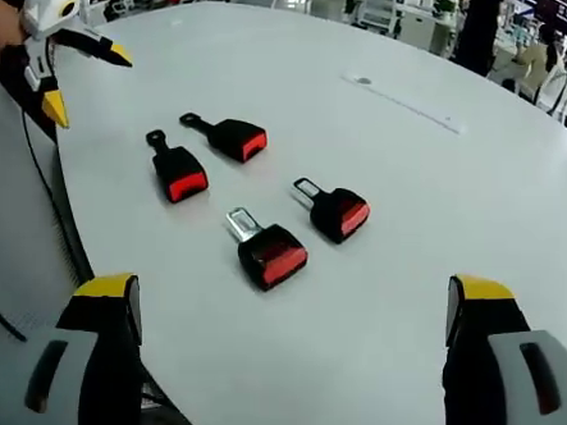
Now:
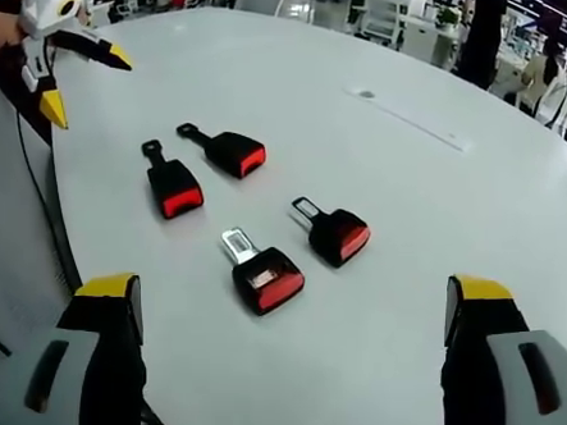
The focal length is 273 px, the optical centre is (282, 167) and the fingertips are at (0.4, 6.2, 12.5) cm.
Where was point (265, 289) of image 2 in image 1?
[270, 264]
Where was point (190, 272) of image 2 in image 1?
[196, 251]
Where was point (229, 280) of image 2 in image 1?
[235, 258]
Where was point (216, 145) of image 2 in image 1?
[219, 132]
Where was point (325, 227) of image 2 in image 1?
[326, 205]
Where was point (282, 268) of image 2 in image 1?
[285, 244]
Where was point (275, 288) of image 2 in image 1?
[280, 263]
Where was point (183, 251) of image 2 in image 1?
[189, 232]
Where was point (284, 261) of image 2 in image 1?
[288, 237]
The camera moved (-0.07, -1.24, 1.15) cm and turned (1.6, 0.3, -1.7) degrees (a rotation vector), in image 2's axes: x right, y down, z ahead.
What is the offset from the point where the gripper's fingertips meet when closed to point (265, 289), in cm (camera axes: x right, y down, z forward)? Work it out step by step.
Same point in image 1: (270, 264)
Lens distortion: too large to triangulate
Depth ≈ 21.1 cm
Right of the camera ≈ -1.4 cm
Down from the camera ≈ 10.2 cm
From the fingertips = (right, down, depth) - fingertips = (-1.4, 10.2, 21.1) - (0.4, 6.2, 12.5) = (-1.8, 4.0, 8.6) cm
Between the fingers? no
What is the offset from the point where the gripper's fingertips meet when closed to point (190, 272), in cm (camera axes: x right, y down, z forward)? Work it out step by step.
Same point in image 1: (196, 251)
Lens distortion: too large to triangulate
Depth ≈ 24.1 cm
Right of the camera ≈ -9.0 cm
Down from the camera ≈ 10.2 cm
From the fingertips = (right, down, depth) - fingertips = (-9.0, 10.2, 24.1) - (0.4, 6.2, 12.5) = (-9.4, 4.0, 11.6) cm
Between the fingers? no
